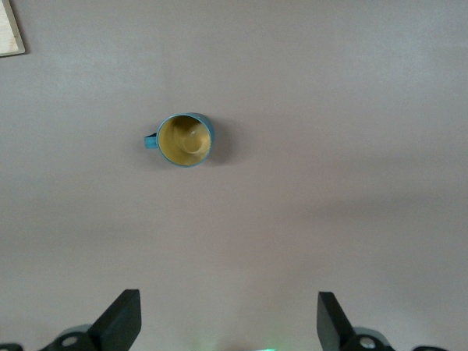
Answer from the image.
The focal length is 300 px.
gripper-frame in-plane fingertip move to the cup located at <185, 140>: left: 4.1 in; up: 4.0 in
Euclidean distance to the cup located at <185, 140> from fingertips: 16.7 in
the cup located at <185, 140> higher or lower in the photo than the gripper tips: higher
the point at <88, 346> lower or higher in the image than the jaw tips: lower
